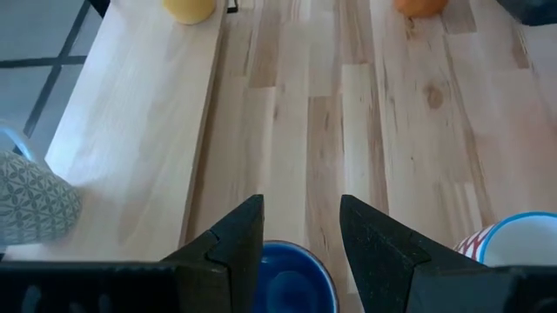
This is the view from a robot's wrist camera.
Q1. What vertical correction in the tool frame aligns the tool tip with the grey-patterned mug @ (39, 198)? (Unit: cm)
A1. down: 6 cm

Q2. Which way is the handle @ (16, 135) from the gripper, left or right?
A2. left

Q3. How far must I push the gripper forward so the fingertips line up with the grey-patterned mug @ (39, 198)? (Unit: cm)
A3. 13 cm

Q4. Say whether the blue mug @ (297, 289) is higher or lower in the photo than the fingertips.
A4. lower

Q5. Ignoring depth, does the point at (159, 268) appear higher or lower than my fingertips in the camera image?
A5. lower

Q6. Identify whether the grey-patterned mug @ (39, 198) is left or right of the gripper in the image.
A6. left

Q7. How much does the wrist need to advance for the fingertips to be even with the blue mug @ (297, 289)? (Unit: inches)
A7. 4 in

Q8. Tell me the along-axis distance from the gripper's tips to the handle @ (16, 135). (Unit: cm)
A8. 17 cm

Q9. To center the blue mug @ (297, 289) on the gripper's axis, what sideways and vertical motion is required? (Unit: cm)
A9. right: 1 cm / down: 15 cm

